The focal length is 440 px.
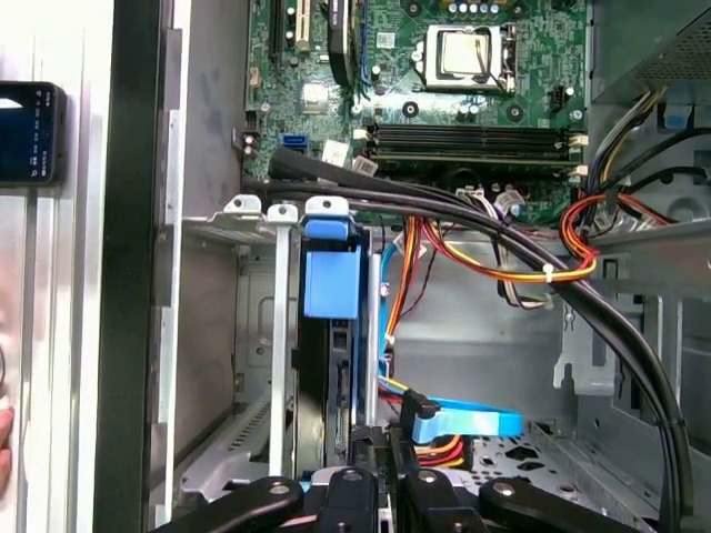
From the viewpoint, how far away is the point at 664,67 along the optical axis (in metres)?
0.265

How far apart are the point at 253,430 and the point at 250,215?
0.437 ft

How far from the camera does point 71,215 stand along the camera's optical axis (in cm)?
34.2

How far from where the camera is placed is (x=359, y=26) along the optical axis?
0.909ft

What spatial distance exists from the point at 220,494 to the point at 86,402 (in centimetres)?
22.8

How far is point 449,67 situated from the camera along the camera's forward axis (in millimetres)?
309

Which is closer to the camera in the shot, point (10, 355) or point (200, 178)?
point (200, 178)

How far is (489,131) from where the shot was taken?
1.011 ft

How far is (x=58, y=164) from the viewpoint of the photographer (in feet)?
1.091

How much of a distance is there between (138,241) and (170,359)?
1.80 inches

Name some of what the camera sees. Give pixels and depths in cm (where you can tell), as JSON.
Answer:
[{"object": "disk", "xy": [331, 283], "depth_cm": 17.5}, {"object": "bare processor socket", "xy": [467, 50], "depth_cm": 31.0}, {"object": "flat blue data cable", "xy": [467, 422]}]

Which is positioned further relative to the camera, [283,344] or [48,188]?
[48,188]

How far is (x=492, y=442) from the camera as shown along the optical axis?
0.296 meters

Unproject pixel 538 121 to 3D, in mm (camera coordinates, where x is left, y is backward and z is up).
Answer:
(-131, -313, 108)

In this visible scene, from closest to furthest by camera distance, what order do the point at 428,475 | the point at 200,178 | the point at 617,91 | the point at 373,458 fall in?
the point at 428,475
the point at 373,458
the point at 200,178
the point at 617,91

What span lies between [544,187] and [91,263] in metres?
0.348

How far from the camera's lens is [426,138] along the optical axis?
30.8 cm

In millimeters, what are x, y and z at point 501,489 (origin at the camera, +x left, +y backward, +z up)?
(-35, -105, -52)
